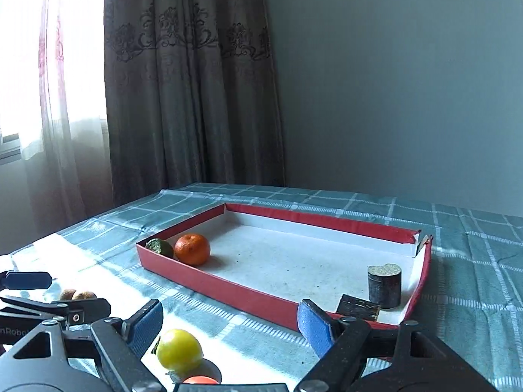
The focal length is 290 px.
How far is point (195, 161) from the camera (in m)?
1.064
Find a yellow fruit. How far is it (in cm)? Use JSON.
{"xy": [180, 351], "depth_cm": 18.9}
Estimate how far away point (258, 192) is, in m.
0.677
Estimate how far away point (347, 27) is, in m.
0.877
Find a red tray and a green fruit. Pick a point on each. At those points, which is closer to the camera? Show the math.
Red tray: at (211, 281), depth ≈ 27.1 cm
Green fruit: at (160, 247), depth ≈ 34.7 cm
Compare the depths: 27.1 < 34.7
Closer to the camera: red tray
